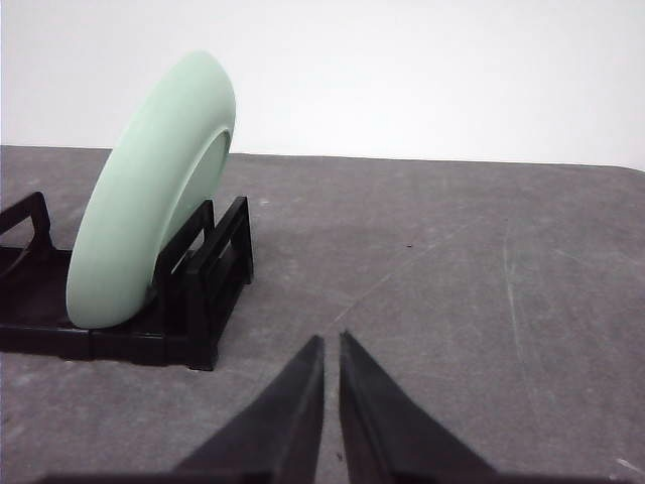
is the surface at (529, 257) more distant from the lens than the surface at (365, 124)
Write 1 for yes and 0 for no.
0
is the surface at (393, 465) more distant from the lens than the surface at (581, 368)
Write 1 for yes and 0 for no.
0
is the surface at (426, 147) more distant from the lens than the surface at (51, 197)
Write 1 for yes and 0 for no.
1
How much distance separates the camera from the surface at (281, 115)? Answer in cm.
It's about 69.3 cm away.
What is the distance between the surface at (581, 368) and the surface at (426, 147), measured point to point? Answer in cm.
I get 45.4 cm.
